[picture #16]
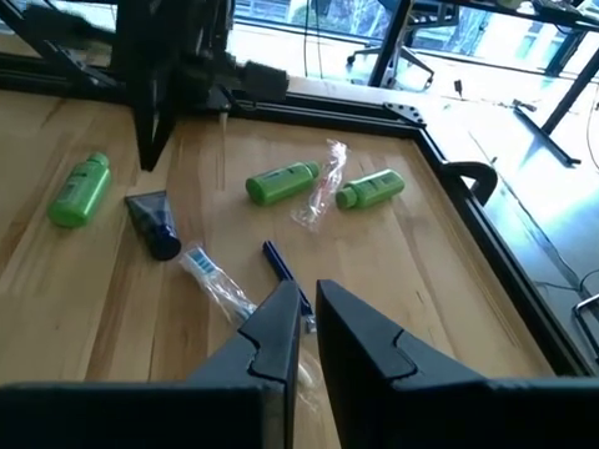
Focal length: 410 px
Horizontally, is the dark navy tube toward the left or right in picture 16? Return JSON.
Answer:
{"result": "left"}
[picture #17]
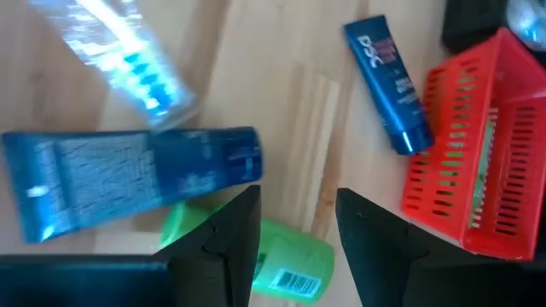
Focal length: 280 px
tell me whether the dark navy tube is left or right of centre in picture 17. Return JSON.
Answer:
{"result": "right"}
